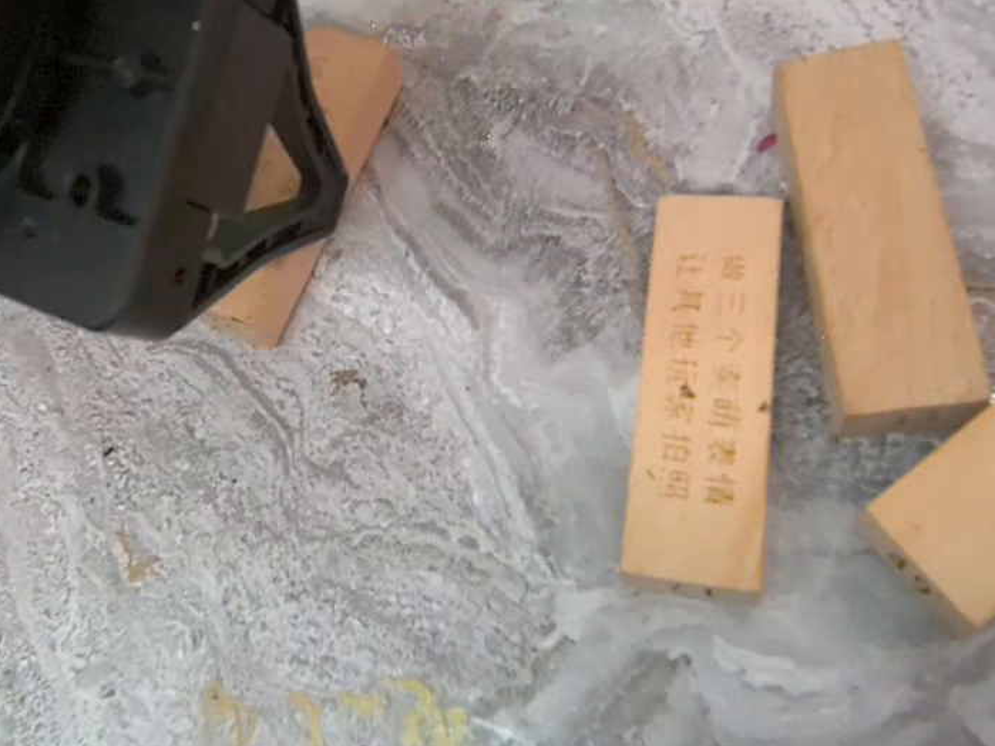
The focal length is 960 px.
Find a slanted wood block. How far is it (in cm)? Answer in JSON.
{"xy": [698, 483], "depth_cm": 18.1}
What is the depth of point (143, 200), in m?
0.13
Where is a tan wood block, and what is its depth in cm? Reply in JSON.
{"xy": [356, 67], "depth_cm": 23.9}
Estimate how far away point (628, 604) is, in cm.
19.0
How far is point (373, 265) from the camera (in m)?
0.23
